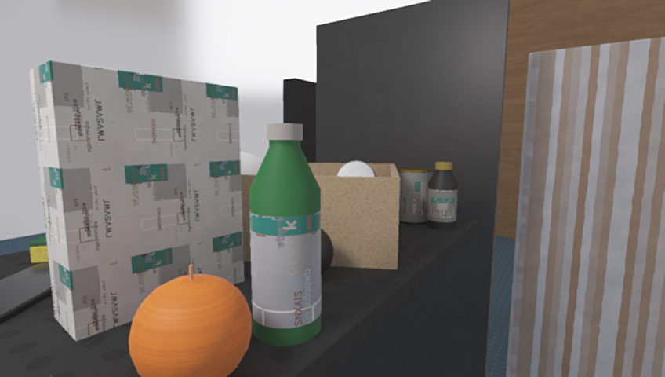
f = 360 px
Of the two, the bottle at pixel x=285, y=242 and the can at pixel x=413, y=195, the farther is the can.
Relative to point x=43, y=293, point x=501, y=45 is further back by 46.5 centimeters.
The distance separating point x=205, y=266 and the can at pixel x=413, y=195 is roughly 44.8 centimeters.
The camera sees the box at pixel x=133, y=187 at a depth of 32.0 centimeters.
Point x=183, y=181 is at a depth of 35.6 centimeters.
